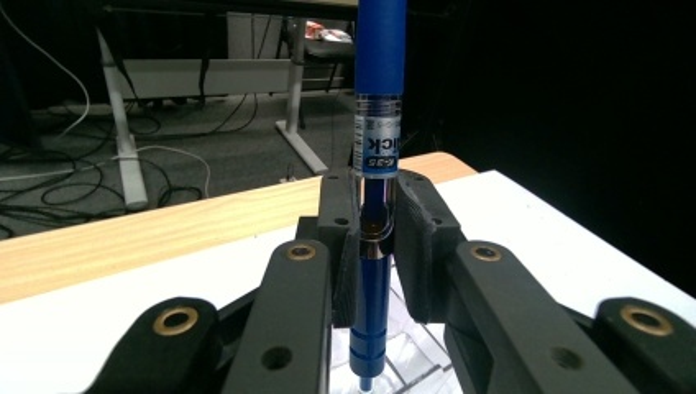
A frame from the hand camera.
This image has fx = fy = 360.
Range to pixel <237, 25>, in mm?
1714 millimeters.
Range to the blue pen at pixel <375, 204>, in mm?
97 millimeters.
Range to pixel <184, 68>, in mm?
1381 millimeters.
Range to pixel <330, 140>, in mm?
1865 millimeters.
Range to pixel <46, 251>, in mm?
324 millimeters.
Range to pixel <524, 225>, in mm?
452 millimeters.
